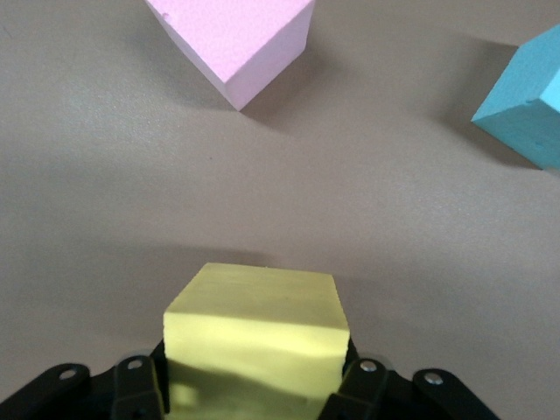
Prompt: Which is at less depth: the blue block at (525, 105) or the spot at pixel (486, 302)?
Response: the blue block at (525, 105)

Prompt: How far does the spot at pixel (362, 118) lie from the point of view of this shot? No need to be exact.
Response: 0.22 m

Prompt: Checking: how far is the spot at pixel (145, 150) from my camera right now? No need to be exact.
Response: 0.22 m

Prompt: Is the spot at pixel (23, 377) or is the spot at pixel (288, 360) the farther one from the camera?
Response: the spot at pixel (23, 377)

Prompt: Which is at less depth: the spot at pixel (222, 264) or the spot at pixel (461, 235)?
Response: the spot at pixel (222, 264)

